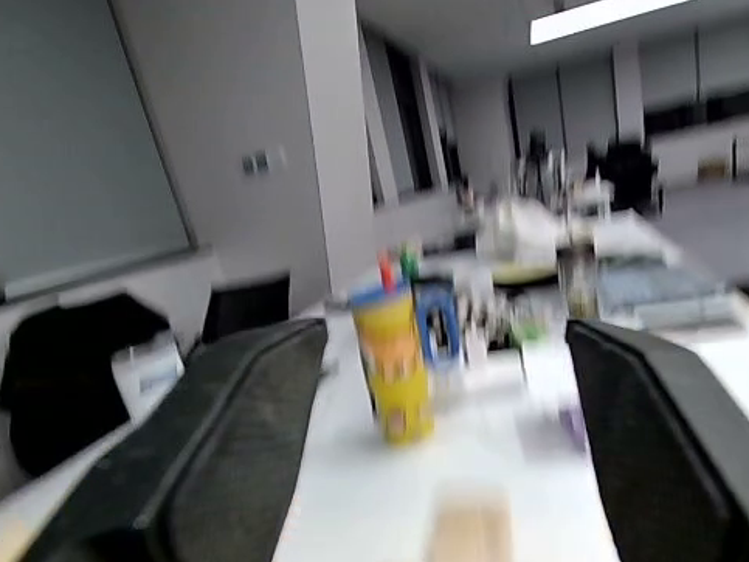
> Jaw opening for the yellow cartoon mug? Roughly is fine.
My estimate is 8 cm.
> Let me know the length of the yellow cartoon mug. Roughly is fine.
That's around 21 cm.
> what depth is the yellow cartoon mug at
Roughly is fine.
It's about 60 cm away.
